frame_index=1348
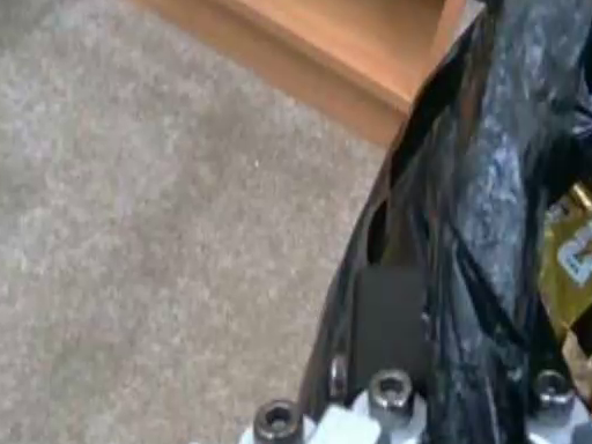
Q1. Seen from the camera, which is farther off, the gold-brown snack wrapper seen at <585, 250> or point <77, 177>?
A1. point <77, 177>

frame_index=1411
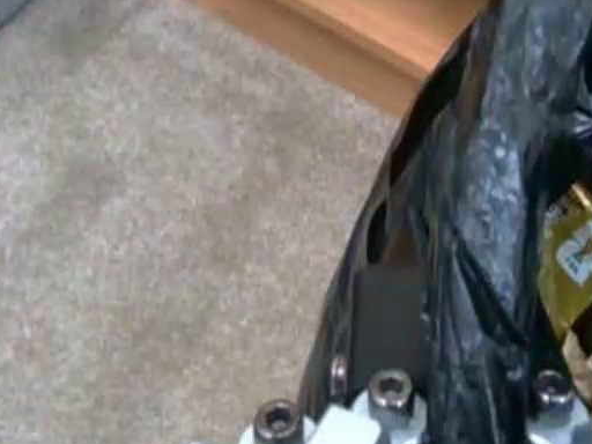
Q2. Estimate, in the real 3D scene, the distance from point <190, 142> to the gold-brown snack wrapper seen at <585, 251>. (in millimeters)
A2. 401 millimetres

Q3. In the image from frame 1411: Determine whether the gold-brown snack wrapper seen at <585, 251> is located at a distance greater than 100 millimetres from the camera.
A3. yes

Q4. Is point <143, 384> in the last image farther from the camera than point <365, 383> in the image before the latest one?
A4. yes

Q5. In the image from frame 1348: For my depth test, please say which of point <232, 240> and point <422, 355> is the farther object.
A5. point <232, 240>

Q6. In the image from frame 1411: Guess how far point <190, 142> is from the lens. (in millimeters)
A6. 567 millimetres

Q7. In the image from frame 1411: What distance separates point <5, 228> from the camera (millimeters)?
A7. 501 millimetres

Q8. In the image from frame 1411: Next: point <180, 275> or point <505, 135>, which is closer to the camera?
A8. point <505, 135>

